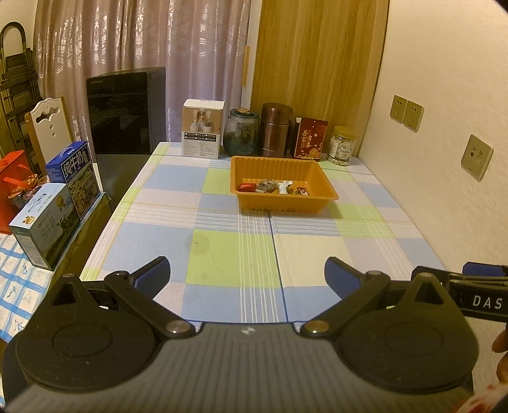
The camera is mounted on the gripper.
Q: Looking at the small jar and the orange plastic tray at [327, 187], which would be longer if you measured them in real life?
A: orange plastic tray
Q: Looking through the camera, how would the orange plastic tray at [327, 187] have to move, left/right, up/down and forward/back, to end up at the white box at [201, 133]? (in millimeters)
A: 370 to the left, 191 up, 142 forward
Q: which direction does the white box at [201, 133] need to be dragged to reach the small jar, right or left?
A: right
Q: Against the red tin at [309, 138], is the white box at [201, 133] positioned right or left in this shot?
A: left
